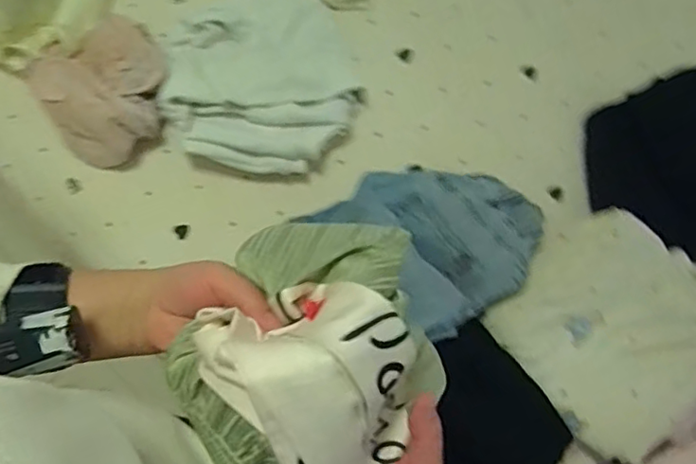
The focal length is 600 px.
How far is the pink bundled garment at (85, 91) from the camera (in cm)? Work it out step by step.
Edge pixels: (51, 46), (127, 162)
True span: about 19.3 cm
Span in the image = sqrt((127 - 51)^2 + (162 - 46)^2) = 139 px
Distance = focal length * true span / span in the image = 600 * 19.3 / 139 = 83.3 cm
